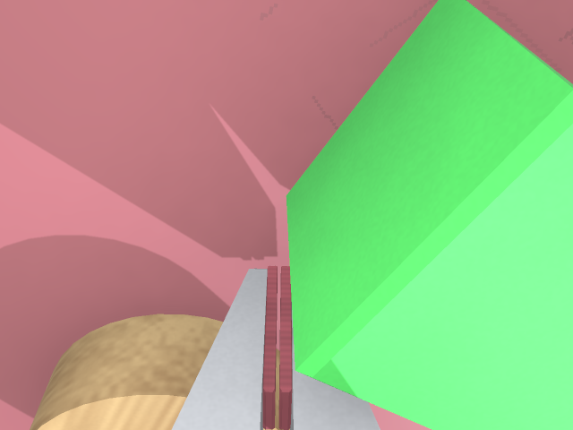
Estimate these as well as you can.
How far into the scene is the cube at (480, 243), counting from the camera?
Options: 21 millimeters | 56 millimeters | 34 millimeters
56 millimeters
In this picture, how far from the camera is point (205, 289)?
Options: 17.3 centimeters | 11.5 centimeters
11.5 centimeters
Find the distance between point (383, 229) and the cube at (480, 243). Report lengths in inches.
0.5 inches
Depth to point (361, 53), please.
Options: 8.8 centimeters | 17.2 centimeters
8.8 centimeters
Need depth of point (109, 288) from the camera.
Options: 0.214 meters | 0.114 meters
0.114 meters
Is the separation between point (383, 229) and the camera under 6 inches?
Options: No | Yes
Yes
